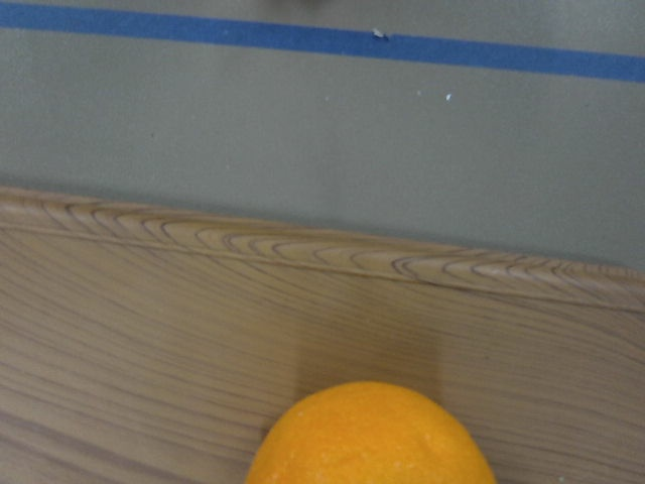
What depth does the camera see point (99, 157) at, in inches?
Approx. 7 in.

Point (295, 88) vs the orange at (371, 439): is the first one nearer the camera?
Nope.

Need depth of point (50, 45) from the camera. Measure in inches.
Approx. 7 in.

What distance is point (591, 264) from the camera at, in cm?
Approx. 18 cm.

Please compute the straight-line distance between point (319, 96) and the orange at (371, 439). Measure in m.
Approx. 0.12 m.

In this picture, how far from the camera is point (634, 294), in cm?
Approx. 17 cm.

